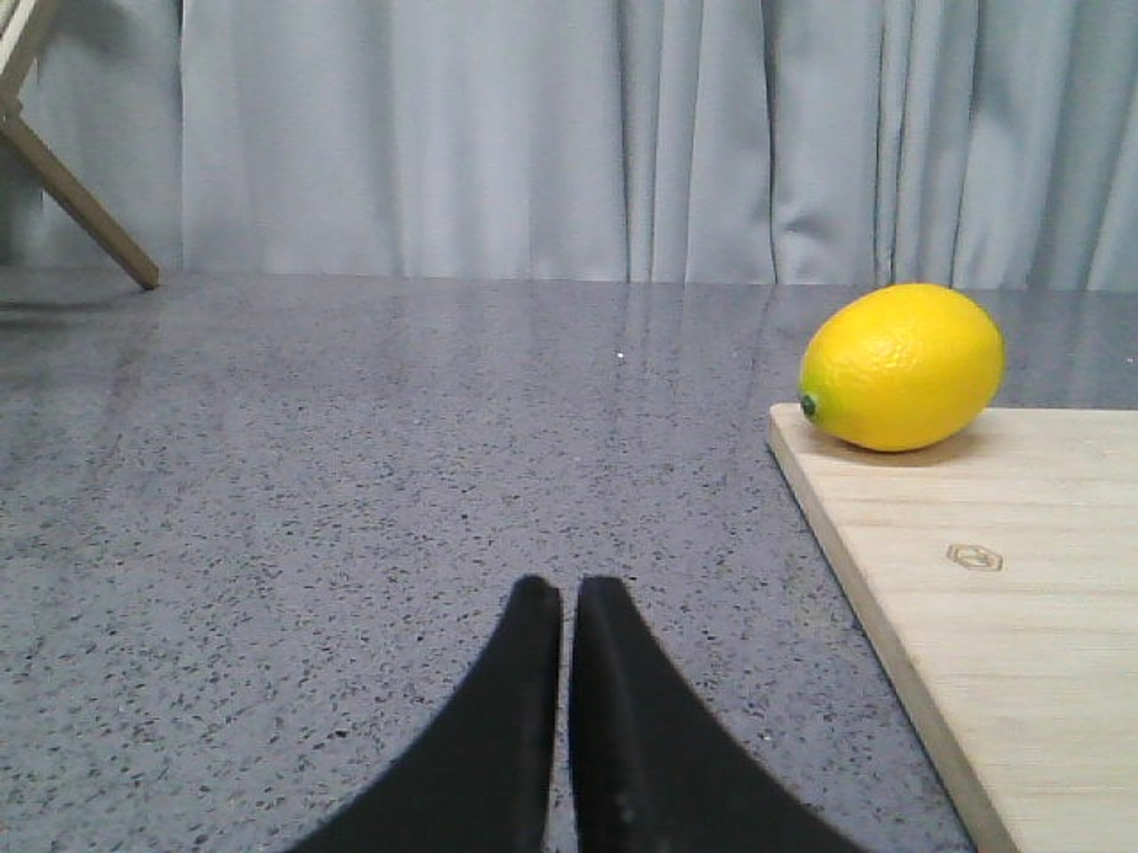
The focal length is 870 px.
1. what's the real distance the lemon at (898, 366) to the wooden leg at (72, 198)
approx. 51.8cm
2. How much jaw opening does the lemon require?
approx. 7.9cm
